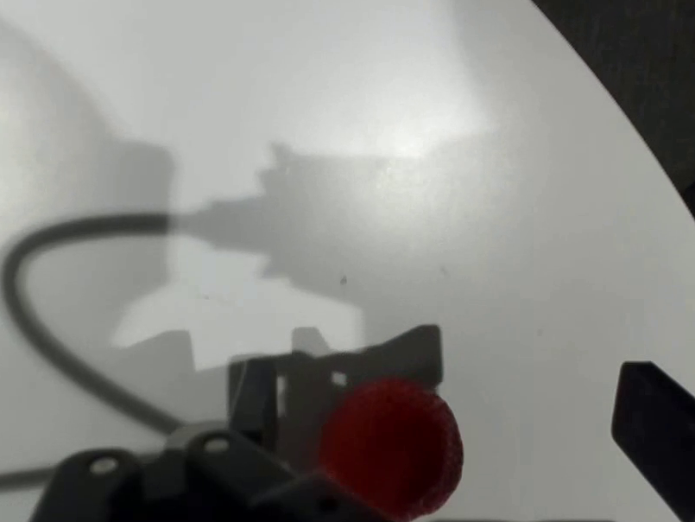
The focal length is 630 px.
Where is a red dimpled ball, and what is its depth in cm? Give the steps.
Position in the image: (389, 442)
Edge pixels: (339, 404), (455, 487)
Size in the image = √((455 − 339)² + (487 − 404)²) = 143 px
Real size ≈ 4.4 cm
Distance = focal length × real size ÷ size in the image = 630 × 4.4 ÷ 143 = 19.4 cm
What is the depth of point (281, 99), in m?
0.198
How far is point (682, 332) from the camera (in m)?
0.245
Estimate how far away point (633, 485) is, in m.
0.253
